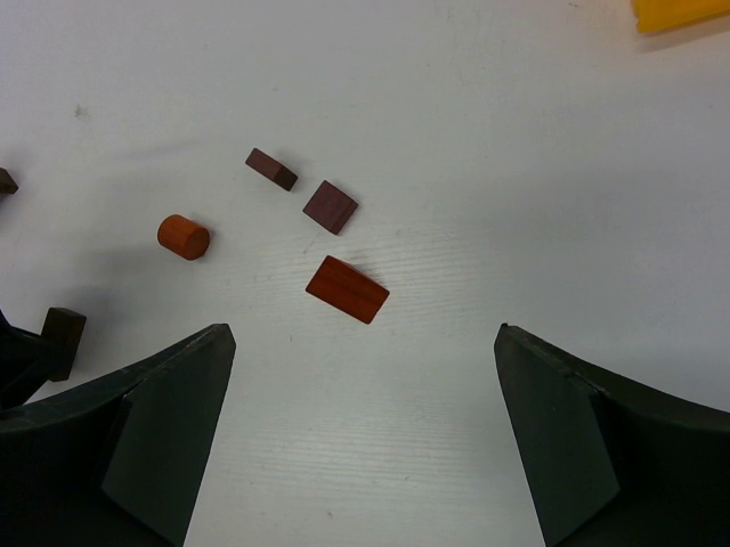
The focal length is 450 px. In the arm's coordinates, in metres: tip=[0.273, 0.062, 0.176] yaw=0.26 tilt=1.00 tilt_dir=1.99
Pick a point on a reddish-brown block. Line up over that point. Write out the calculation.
Reddish-brown block: pixel (338, 284)
Spot straight below the gripper: (426, 330)
Offset right in the picture ≈ -0.057 m
Offset up in the picture ≈ 0.033 m
Picture right, in the arm's axes = (cos(yaw), sin(yaw)) = (cos(0.26), sin(0.26)) = (0.966, 0.257)
Picture up, in the arm's axes = (-sin(yaw), cos(yaw)) = (-0.257, 0.966)
Move = offset right · picture right + offset up · picture up = -0.057 · (0.966, 0.257) + 0.033 · (-0.257, 0.966) = (-0.064, 0.017) m
New position = tip + move = (0.273, 0.062) + (-0.064, 0.017) = (0.209, 0.079) m
Distance to move = √((-0.064)² + 0.017²) = 0.066 m
Lined up before moving (within 0.02 m)? 0.066 ≥ 0.02, so no
